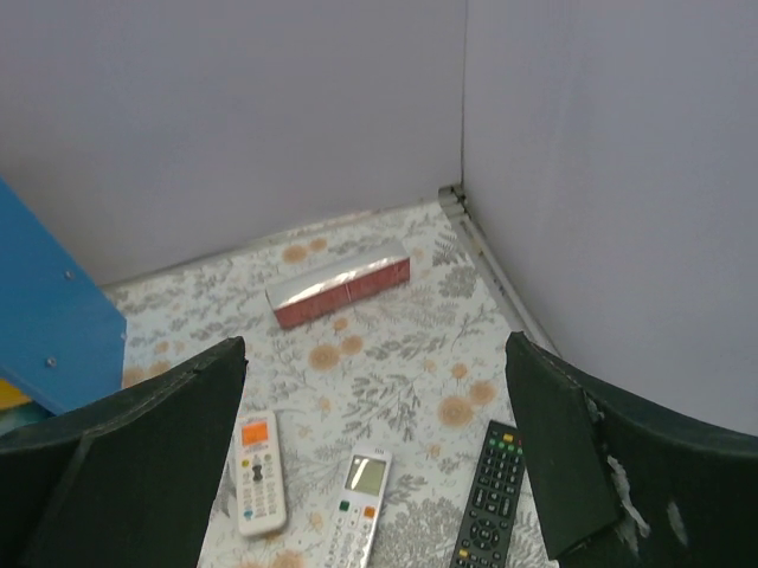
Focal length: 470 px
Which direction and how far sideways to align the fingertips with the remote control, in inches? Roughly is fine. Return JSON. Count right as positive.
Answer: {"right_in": -5}
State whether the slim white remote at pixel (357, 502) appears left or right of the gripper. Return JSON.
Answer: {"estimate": "left"}
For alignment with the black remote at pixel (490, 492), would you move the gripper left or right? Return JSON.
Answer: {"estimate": "right"}
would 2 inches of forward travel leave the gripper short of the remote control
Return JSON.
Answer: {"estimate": true}
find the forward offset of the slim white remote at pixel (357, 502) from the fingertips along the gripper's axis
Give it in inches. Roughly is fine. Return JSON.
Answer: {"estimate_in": 2}
